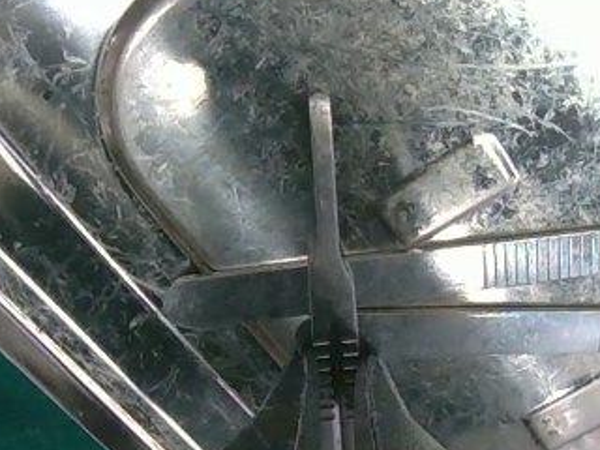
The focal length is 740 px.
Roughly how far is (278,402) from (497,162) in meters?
0.06

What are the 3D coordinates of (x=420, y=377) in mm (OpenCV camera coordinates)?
(25, 31, 147)

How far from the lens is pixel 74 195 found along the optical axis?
0.13 metres

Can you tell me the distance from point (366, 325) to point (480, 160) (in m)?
0.04

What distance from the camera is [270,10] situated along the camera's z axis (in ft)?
0.40

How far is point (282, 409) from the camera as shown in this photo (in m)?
0.11

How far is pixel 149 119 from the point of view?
5.03 inches

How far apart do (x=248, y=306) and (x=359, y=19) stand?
56 millimetres

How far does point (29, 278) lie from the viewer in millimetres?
139

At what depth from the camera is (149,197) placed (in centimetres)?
13.3

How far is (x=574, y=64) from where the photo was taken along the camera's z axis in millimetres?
123

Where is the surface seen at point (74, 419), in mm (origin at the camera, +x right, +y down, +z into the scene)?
(-45, 39, 147)

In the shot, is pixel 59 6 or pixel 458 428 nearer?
pixel 59 6

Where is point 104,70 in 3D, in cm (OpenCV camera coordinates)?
(-3.2, -2.5, 12.5)

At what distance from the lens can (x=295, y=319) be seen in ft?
0.47

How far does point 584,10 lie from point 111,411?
114 millimetres

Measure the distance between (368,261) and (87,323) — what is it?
55 mm

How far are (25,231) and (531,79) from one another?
0.09 meters

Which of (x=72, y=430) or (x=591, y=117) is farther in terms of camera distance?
(x=72, y=430)

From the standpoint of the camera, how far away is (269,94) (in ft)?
0.41
